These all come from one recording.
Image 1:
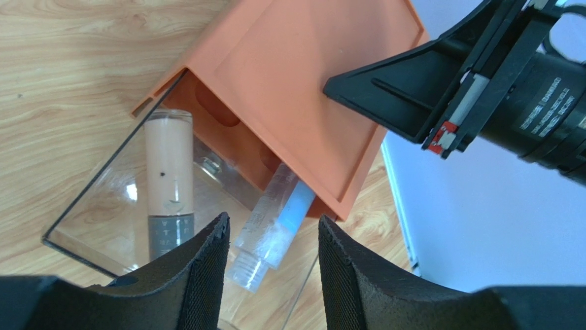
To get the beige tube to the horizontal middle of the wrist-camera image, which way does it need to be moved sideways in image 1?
right
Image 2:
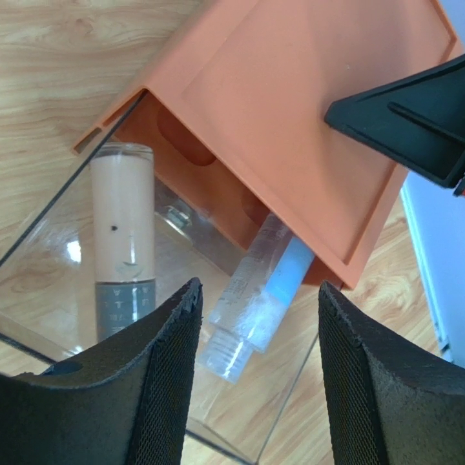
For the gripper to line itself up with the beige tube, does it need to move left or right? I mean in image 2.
left
